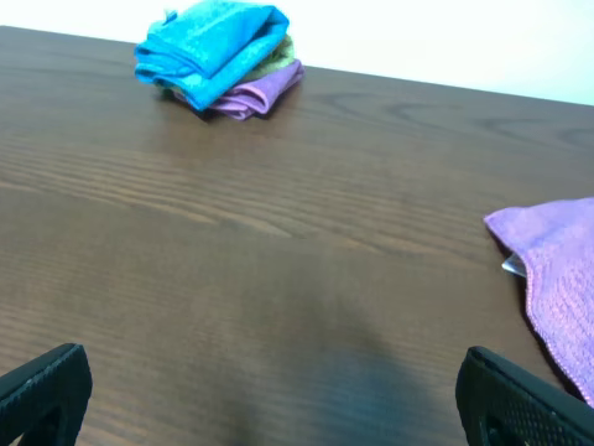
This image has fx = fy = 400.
When adding a border on one side to centre the bright blue cloth at (202, 48), which side gets the border, left or right?
left
Turning the image 90 degrees counterclockwise, in which half would the bright blue cloth at (202, 48) land, top or bottom?
bottom
